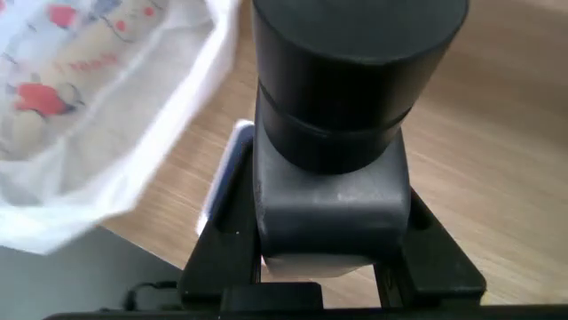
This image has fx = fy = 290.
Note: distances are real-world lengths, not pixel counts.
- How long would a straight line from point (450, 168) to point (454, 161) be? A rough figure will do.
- 1 cm
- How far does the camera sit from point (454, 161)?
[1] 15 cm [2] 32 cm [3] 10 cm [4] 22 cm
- 2
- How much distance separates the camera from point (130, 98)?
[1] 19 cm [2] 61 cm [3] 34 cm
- 3
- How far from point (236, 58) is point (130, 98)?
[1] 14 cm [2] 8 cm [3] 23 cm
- 1
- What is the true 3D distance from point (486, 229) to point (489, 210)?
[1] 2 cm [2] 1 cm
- 1
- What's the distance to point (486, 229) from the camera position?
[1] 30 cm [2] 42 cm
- 1
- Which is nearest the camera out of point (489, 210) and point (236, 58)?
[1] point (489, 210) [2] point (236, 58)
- 1
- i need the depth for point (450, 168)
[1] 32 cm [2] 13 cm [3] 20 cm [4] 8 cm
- 1
